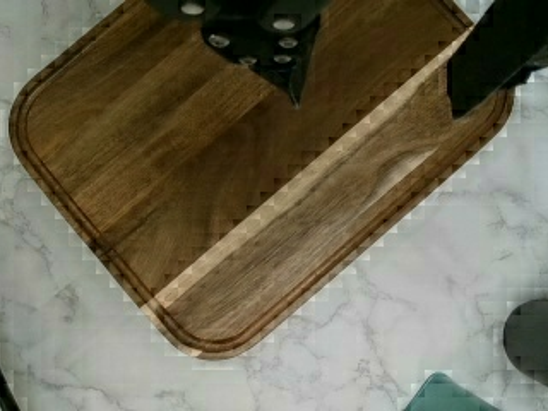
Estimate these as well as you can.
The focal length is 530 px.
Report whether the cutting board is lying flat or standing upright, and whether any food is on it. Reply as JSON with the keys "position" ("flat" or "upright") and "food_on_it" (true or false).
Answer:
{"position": "flat", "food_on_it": false}
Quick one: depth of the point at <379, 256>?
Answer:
About 47.6 centimeters
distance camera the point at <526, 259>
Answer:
About 47.7 centimeters
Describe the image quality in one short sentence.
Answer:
The image is somewhat soft, with blocky compression artifacts along some edges.
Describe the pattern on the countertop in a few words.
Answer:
White marble with grey veining
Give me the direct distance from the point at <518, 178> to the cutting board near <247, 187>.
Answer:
About 24.7 centimeters
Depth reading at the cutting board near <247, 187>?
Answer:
About 46.6 centimeters
